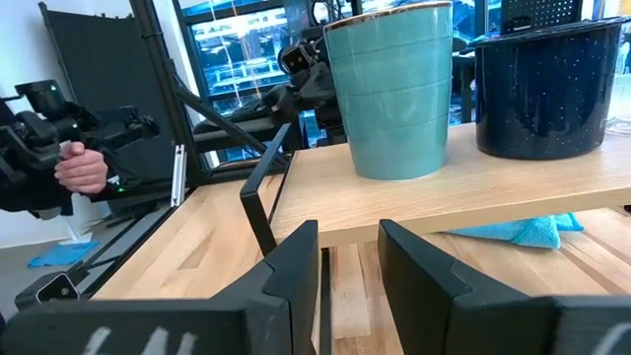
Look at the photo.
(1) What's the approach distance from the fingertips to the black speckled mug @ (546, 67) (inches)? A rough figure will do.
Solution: About 5 inches
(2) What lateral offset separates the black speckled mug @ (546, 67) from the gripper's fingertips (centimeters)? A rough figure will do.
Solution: 14 centimeters to the right
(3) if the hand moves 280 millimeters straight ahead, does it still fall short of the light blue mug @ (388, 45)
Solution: No
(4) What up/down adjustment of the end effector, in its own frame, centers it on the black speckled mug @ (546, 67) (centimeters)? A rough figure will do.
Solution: 5 centimeters up
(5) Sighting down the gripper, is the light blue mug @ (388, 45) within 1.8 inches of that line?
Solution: No
